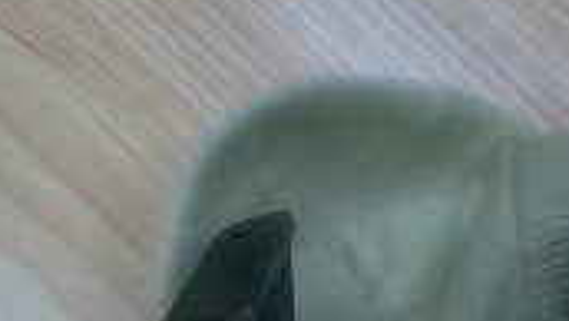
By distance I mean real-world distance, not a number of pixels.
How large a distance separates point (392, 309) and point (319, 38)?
0.056m

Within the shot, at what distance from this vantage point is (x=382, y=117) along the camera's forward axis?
107 mm

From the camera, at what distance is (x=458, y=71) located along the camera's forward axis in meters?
0.127

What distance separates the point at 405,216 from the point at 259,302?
32 millimetres

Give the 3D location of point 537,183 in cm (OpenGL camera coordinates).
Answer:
(3.5, -0.3, -9.6)

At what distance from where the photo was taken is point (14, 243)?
0.396 ft

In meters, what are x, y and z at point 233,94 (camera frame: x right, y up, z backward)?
(-0.008, 0.011, -0.128)

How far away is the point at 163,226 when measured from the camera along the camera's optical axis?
118 mm

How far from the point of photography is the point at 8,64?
5.27 inches

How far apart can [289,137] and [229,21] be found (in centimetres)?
3.6

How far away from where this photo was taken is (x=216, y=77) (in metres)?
0.130

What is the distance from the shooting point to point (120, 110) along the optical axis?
0.129 m

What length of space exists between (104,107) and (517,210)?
2.85 inches

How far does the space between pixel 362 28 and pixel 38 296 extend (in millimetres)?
71

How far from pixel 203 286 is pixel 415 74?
0.204 ft

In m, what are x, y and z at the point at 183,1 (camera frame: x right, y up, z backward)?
(-0.017, 0.028, -0.137)

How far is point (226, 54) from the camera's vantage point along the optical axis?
0.432ft

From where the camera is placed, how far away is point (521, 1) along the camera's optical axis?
0.132 metres
